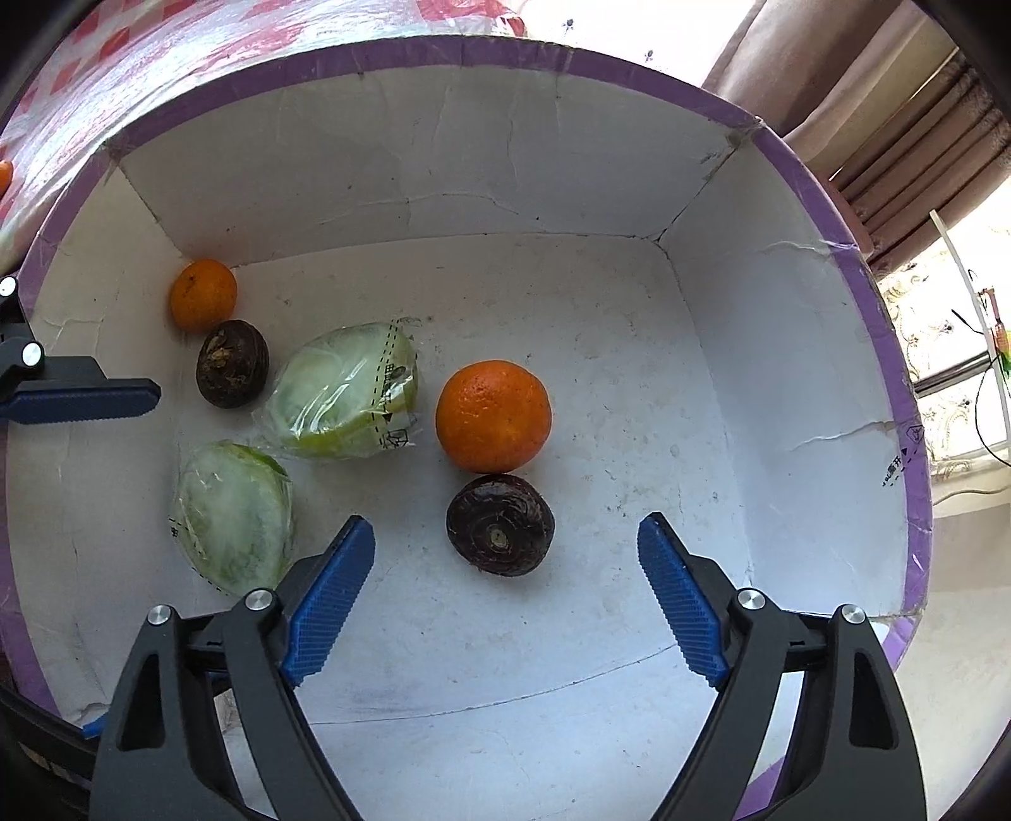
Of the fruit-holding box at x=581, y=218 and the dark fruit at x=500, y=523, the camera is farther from the fruit-holding box.
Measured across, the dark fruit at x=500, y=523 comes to 0.040 m.
